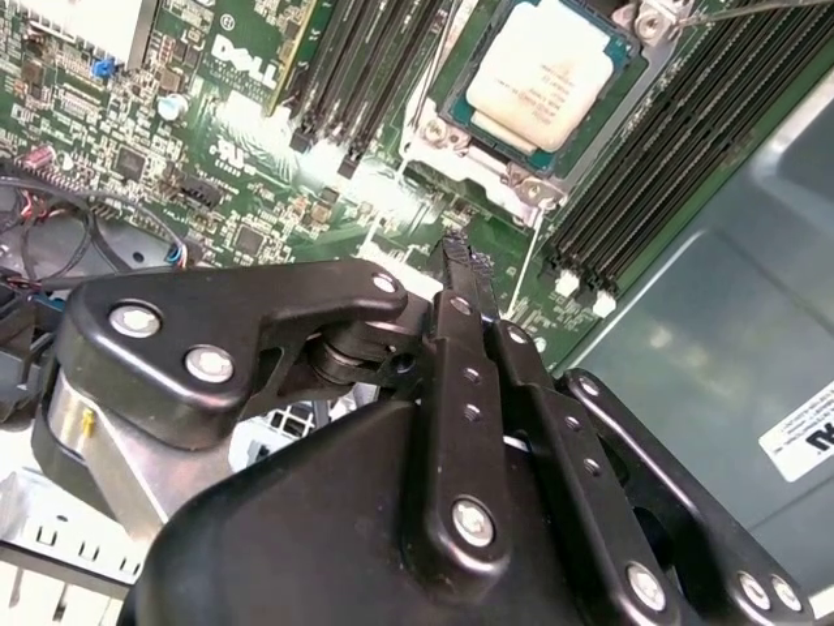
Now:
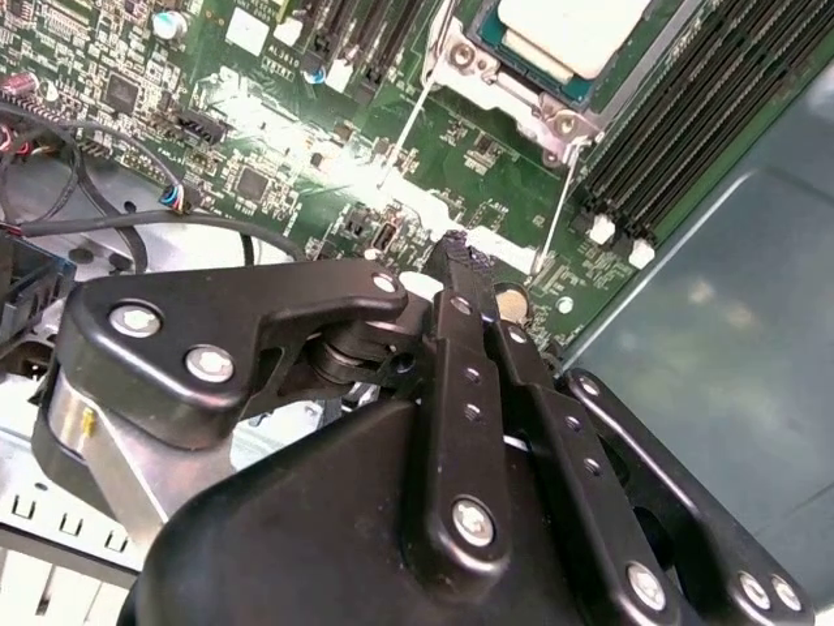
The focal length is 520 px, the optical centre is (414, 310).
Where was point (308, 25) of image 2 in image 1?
[296, 107]
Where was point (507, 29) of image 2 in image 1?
[475, 110]
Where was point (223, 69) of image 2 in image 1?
[221, 142]
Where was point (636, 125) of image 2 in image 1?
[597, 189]
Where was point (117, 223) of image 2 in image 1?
hidden
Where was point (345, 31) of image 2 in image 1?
[330, 110]
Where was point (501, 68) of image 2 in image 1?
[471, 141]
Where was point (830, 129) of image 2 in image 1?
[766, 200]
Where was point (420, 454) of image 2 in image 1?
on the gripper
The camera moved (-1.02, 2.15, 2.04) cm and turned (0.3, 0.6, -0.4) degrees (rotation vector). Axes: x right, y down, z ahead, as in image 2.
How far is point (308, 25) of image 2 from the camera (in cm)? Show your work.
Same point in image 1: (296, 107)
Lens distortion: small
With the camera's turn undone = (296, 107) rotated by (-0.3, -0.6, 0.4) degrees = (292, 109)
Shift in y = 109 − 25 = 84 px
Pixels from centre = 109 − 310 = -201 px
Depth = (focal length × move down − pixels from centre × move ahead) ÷ shift = (520 × 2.15 − (-201) × 2.04) ÷ 84 = (1118 − (-410.04)) ÷ 84 = 1528.04 ÷ 84 = 18.2 cm
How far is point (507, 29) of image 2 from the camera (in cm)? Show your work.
Same point in image 1: (475, 110)
Lens distortion: small
With the camera's turn undone = (475, 110) rotated by (-0.3, -0.6, 0.4) degrees = (471, 114)
Shift in y = 114 − 29 = 85 px
Pixels from centre = 114 − 310 = -196 px
Depth = (focal length × move down − pixels from centre × move ahead) ÷ shift = (520 × 2.15 − (-196) × 2.04) ÷ 85 = (1118 − (-399.84)) ÷ 85 = 1517.84 ÷ 85 = 17.9 cm
